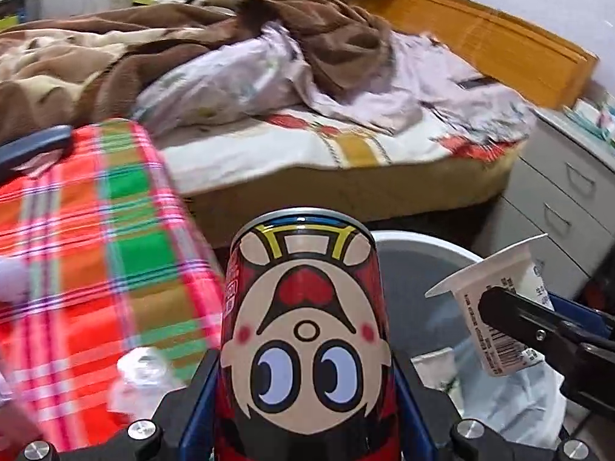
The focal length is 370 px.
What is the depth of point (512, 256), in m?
0.16
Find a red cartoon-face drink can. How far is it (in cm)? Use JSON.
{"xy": [307, 370], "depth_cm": 8.9}
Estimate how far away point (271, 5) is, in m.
0.80
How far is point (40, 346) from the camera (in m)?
0.20
